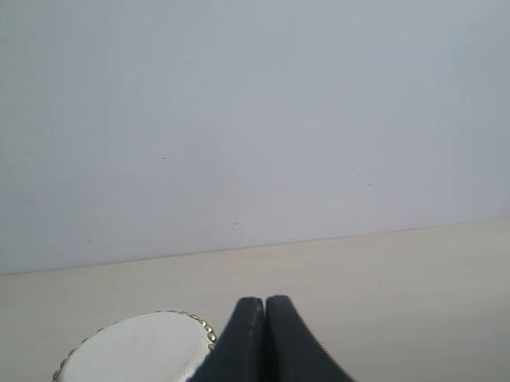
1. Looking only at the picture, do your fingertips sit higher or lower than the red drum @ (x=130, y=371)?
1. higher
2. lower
1. higher
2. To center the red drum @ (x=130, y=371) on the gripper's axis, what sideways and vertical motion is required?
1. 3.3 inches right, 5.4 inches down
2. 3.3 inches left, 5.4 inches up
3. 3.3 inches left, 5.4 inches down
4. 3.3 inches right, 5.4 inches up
3. 3.3 inches left, 5.4 inches down
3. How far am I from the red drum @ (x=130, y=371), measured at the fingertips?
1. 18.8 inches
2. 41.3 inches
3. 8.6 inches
3. 8.6 inches
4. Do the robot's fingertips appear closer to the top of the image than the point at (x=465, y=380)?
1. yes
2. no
1. yes
